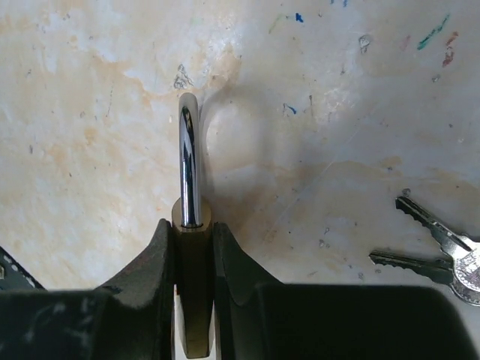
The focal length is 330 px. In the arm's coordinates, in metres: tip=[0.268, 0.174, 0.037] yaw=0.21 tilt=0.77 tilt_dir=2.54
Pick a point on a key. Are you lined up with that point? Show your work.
Key: at (475, 256)
Going straight down, the gripper lands at: (228, 208)
Offset right in the image: about 0.101 m
Offset up in the image: about 0.008 m, ignoring height (the point only appears below the landing spot because of the viewpoint)
Image right, in the arm's axes = (cos(yaw), sin(yaw)) = (cos(0.21), sin(0.21)) = (0.978, 0.208)
Image up, in the arm's axes = (-sin(yaw), cos(yaw)) = (-0.208, 0.978)
Move = offset right * image right + offset up * image up = 0.101 * (0.978, 0.208) + 0.008 * (-0.208, 0.978) = (0.097, 0.029) m
Target = tip + move = (0.268, 0.174) + (0.097, 0.029) = (0.365, 0.203) m
Distance to move = sqrt(0.097^2 + 0.029^2) = 0.101 m
Lined up (within 0.02 m)? 0.101 >= 0.02, so no
